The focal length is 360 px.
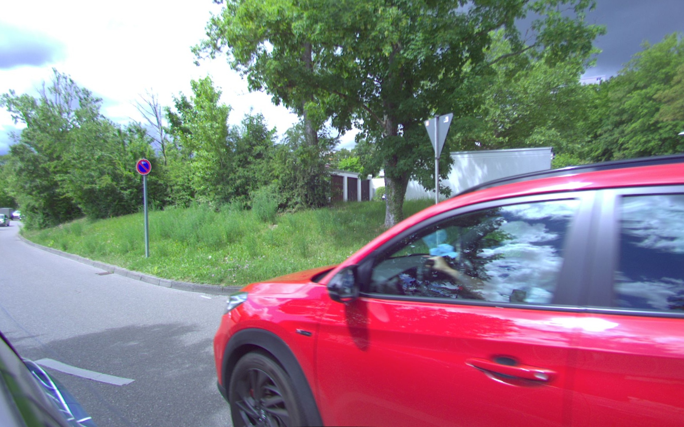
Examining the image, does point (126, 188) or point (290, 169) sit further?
point (126, 188)

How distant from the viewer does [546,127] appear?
2423 centimetres

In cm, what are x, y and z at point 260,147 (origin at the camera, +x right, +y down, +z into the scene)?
(-359, -297, 1686)

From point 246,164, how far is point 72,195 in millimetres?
14821

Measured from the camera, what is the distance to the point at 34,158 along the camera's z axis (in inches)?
980

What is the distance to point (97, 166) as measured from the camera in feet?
70.7

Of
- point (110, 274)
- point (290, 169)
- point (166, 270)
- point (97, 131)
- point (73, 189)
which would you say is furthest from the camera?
point (73, 189)

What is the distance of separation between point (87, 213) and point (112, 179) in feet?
13.5

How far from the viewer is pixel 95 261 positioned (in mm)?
11398

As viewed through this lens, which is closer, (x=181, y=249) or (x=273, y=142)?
(x=181, y=249)

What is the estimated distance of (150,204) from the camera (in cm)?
2243

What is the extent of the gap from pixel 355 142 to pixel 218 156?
23.7 feet

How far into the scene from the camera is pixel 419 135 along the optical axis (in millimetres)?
10147

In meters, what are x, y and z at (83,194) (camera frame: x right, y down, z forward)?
(-15.78, -1.07, 22.11)

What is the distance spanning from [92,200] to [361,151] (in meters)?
39.7

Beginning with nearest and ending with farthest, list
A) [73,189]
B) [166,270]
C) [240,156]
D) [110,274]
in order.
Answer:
[166,270] → [110,274] → [240,156] → [73,189]

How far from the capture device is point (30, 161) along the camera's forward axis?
25151mm

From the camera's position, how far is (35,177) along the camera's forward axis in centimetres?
2619

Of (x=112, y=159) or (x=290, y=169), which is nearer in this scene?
(x=290, y=169)

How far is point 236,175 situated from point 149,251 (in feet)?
19.0

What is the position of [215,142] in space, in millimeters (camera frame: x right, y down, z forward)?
(-5393, -3007, 15843)

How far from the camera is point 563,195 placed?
1210 millimetres

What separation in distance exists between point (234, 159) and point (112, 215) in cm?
1146
